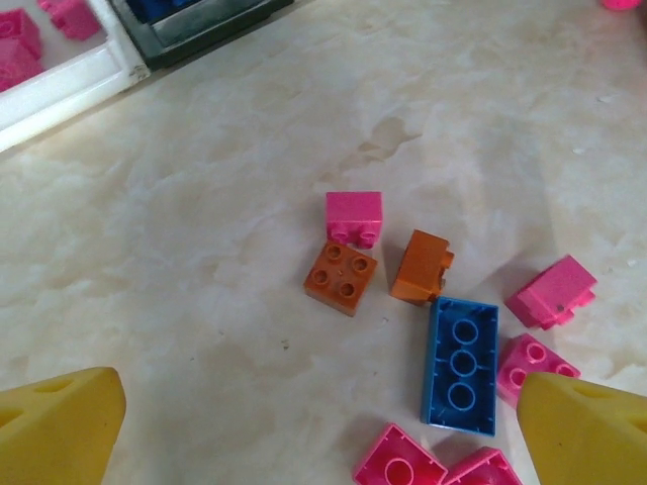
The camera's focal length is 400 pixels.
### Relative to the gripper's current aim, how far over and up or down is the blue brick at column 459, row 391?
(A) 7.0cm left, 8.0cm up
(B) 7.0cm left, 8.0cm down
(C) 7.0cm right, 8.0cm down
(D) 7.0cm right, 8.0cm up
C

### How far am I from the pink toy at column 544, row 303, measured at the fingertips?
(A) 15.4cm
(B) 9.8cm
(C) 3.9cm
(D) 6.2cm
A

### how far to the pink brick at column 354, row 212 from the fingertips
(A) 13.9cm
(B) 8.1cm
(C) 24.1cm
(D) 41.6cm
A

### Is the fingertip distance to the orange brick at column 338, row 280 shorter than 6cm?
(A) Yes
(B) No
B

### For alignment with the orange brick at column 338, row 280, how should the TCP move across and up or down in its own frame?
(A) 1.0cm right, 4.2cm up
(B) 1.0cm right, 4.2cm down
B

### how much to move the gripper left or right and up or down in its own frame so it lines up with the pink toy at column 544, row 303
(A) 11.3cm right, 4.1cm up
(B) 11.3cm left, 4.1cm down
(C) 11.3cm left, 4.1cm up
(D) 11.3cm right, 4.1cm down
D

